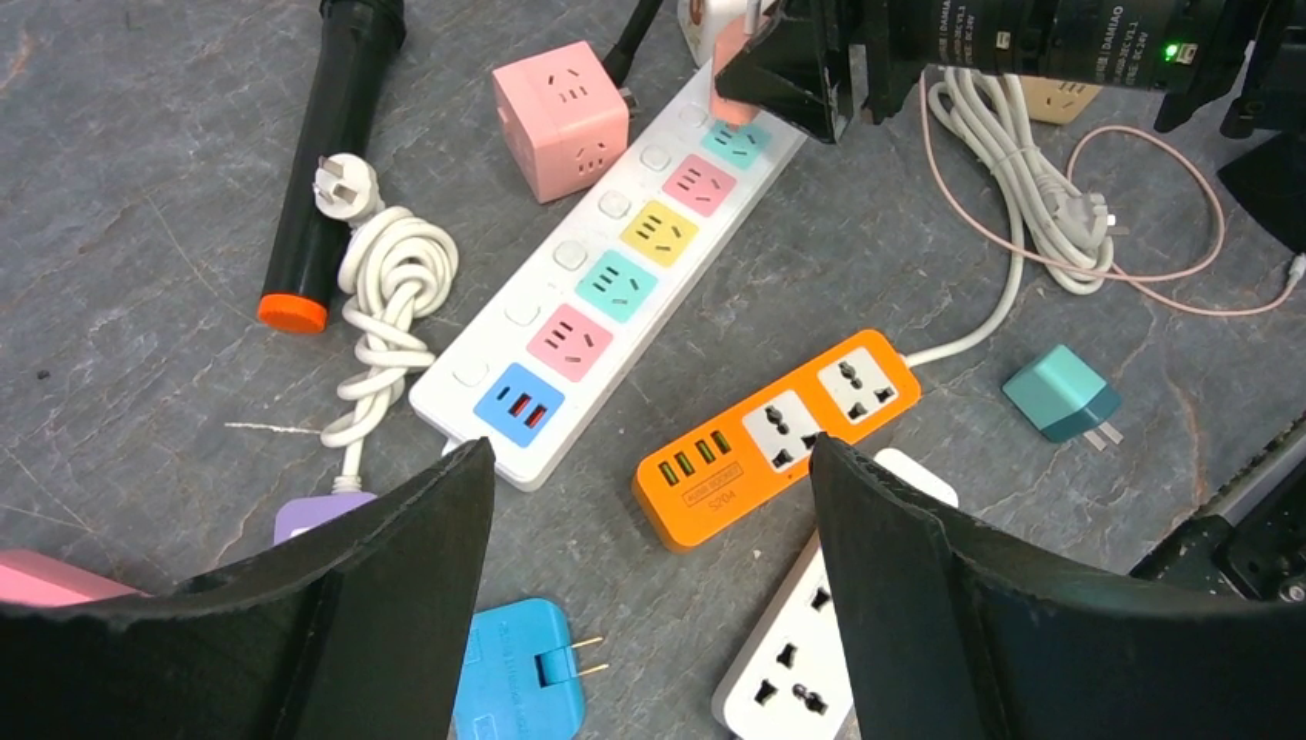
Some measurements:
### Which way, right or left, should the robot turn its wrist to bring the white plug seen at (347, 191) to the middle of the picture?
left

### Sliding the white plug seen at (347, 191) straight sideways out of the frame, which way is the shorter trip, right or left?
left

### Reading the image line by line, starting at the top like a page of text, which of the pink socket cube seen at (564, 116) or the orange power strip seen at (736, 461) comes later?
the orange power strip

